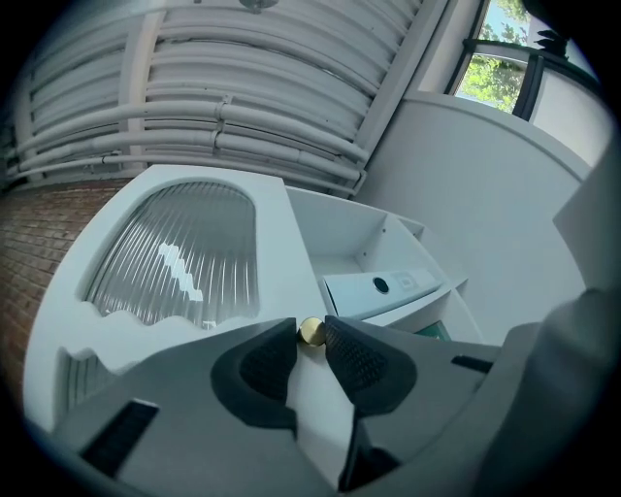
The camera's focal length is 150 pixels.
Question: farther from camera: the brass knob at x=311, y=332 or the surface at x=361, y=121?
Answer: surface at x=361, y=121

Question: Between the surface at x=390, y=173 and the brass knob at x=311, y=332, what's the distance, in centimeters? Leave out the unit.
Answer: 126.7

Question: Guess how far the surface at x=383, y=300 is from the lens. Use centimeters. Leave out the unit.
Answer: 20.1

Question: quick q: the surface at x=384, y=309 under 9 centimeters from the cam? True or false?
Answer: False

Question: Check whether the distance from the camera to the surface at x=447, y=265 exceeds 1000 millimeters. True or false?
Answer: False

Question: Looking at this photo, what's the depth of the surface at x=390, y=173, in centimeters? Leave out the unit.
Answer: 100.3

